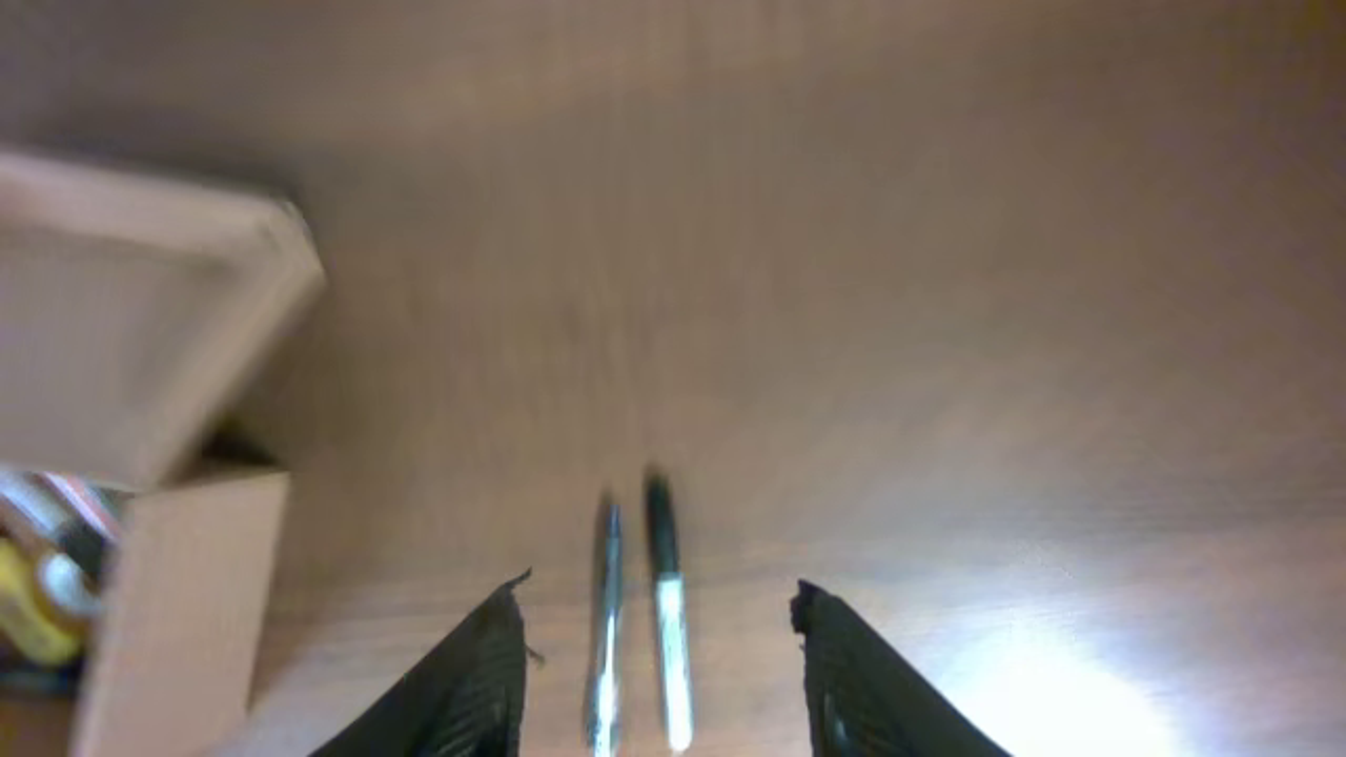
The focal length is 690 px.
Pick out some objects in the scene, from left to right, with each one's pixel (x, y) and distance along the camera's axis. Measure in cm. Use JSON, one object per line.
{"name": "open cardboard box", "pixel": [135, 305], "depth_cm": 32.2}
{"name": "thin metal tool", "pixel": [604, 686], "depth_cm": 34.4}
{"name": "thin metal tool", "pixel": [669, 596], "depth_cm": 33.8}

